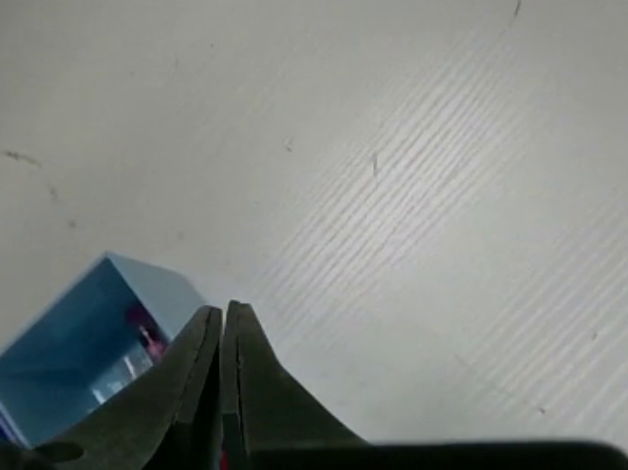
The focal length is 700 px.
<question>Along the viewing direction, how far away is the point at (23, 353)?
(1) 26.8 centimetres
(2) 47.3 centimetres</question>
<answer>(1)</answer>
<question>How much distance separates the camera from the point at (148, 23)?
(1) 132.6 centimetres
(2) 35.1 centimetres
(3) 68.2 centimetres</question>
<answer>(2)</answer>
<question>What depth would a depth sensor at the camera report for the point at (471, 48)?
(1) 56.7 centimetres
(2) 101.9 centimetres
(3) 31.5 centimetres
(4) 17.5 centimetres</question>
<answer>(3)</answer>
